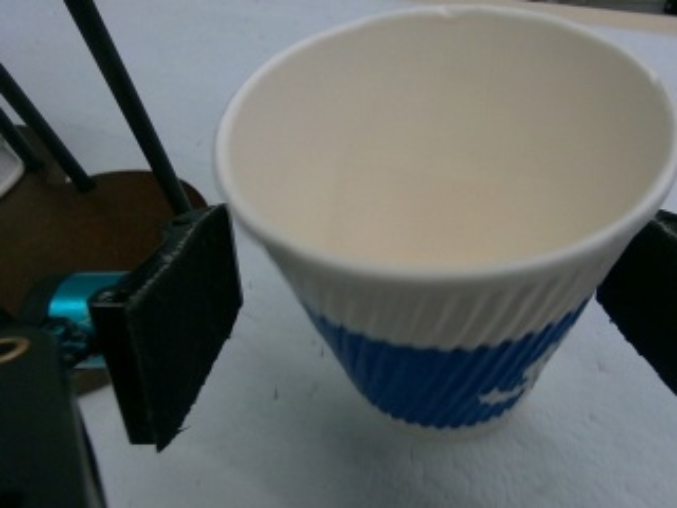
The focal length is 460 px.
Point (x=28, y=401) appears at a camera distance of 5.5 centimetres.
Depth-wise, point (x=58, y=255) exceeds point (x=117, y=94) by 4.6 centimetres.
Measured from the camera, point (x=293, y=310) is 16.7 centimetres away.
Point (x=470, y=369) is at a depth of 8.5 centimetres.
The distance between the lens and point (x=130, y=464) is 14.1 centimetres.
